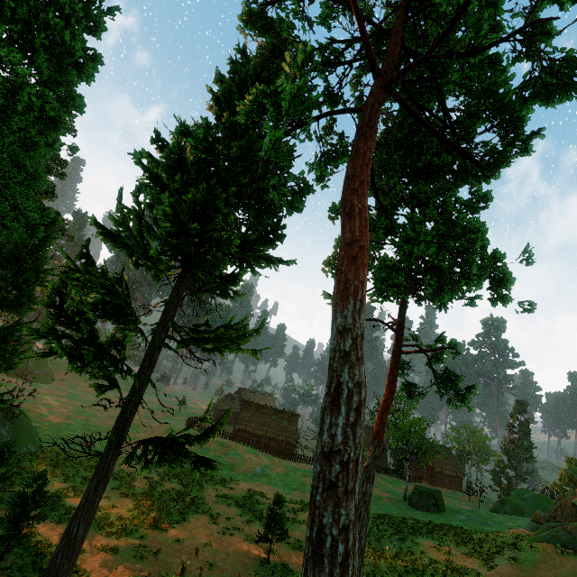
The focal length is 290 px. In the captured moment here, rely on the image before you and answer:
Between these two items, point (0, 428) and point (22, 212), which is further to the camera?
point (0, 428)

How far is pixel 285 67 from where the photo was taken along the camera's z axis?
10.8m

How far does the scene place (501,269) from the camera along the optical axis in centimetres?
1371

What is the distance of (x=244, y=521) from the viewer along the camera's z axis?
22.8m

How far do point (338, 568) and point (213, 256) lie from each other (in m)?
11.5

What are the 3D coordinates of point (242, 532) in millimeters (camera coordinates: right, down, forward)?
(-3382, 17765, 21016)

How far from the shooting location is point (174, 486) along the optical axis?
26.7 meters

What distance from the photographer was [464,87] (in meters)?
15.0

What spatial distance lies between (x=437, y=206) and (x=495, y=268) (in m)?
4.57

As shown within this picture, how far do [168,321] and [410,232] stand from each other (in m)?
13.1

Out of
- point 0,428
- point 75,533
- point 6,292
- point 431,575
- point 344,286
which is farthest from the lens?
point 0,428

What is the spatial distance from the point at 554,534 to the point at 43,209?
35.8 m

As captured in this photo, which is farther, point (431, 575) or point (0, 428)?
point (0, 428)

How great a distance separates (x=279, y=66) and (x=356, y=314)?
16602 millimetres

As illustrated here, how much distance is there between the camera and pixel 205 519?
2195cm

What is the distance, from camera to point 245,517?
23734 millimetres

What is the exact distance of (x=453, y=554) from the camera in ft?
70.5

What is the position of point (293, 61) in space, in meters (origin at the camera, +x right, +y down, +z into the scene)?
(0.20, -9.10, 11.58)

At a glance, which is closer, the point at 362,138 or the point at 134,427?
the point at 362,138

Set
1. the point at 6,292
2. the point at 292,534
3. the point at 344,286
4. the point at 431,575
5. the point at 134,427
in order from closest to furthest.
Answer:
1. the point at 344,286
2. the point at 6,292
3. the point at 431,575
4. the point at 292,534
5. the point at 134,427

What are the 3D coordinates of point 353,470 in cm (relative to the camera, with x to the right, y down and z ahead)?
(125, 347, 551)

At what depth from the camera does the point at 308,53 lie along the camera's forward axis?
35.3 feet

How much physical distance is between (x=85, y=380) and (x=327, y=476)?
75.9 meters
